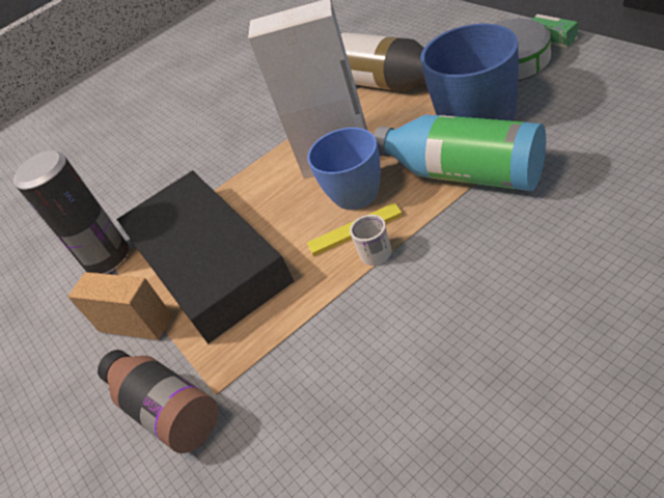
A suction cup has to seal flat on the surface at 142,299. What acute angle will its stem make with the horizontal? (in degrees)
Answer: 0 deg.
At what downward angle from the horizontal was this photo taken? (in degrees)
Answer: 44 deg.
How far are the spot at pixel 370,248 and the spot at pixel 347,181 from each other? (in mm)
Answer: 76 millimeters.
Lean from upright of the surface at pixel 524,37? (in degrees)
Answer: 90 deg.
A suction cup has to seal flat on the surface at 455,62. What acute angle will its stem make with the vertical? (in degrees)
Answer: 85 deg.
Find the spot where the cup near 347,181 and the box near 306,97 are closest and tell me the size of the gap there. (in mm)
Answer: 10 millimeters.
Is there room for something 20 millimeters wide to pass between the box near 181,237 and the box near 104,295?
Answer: No.
